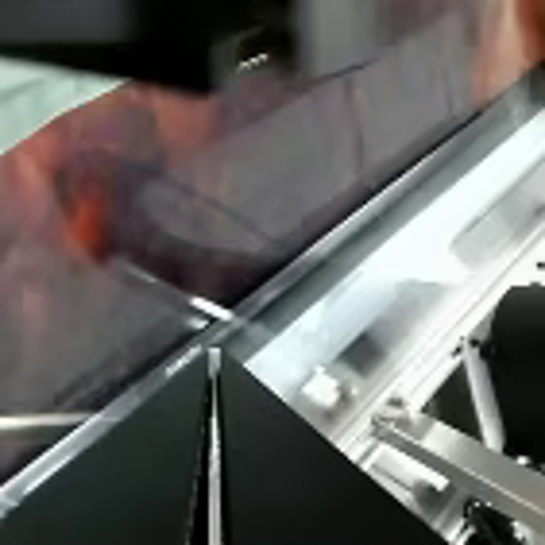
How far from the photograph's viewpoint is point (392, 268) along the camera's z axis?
2.139 feet

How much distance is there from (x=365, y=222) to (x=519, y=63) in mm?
257

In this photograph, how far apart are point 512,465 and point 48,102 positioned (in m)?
0.332

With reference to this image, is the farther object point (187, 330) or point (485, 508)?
point (485, 508)

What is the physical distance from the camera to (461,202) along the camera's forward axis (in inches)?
28.41

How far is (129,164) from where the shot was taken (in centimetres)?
46.1

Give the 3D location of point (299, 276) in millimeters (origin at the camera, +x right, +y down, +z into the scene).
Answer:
(17, 2, 576)

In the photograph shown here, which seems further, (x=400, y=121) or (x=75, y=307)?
(x=400, y=121)

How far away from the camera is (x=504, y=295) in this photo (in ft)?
2.431

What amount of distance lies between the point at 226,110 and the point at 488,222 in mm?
320

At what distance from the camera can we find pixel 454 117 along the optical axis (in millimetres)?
709

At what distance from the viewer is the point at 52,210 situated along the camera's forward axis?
0.426 m

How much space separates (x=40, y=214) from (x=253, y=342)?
6.65 inches

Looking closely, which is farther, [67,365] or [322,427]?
[322,427]

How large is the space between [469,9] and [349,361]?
0.294m

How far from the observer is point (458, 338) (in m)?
0.697

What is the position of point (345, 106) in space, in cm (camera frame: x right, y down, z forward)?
(4.7, -10.7, 59.9)

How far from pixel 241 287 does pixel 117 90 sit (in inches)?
5.51

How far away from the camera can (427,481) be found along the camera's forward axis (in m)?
0.698

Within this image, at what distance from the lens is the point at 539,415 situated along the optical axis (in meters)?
0.722

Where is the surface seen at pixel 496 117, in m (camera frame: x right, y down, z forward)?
(0.181, -0.125, 0.762)
